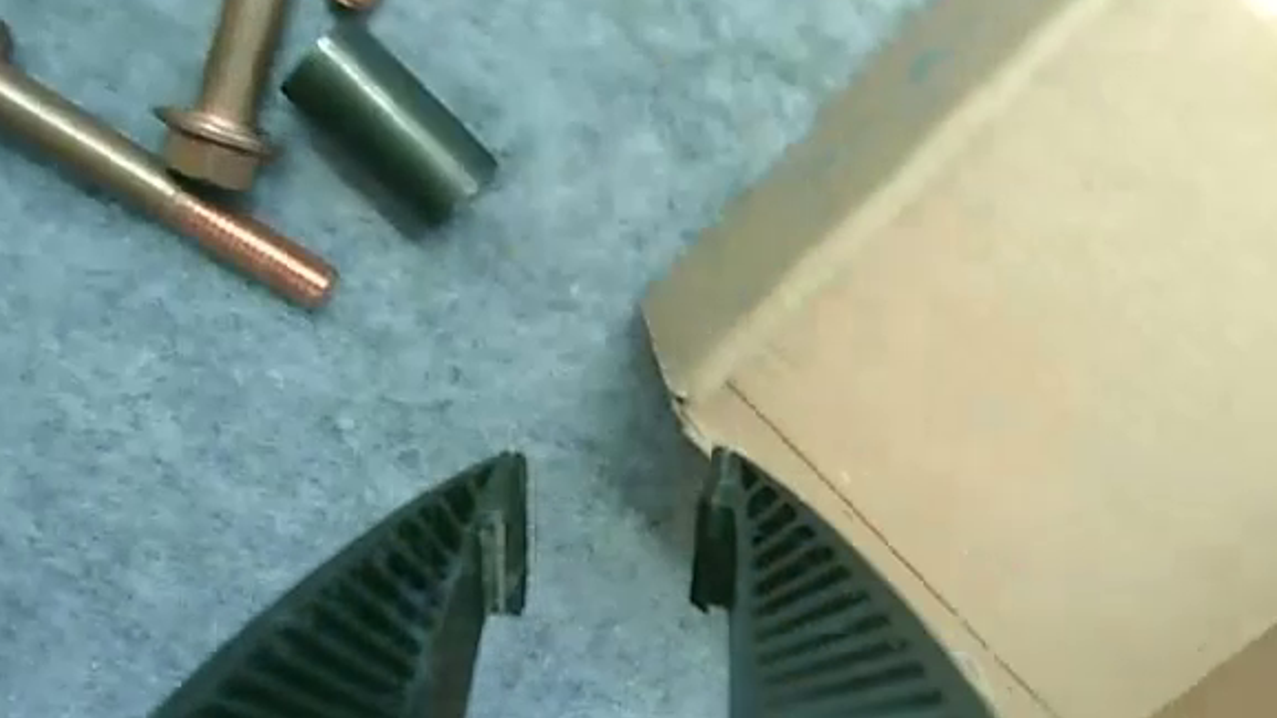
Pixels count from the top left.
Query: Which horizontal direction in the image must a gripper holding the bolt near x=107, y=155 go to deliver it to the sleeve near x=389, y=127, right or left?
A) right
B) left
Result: A) right
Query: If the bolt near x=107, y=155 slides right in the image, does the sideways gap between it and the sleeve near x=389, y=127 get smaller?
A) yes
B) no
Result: A) yes
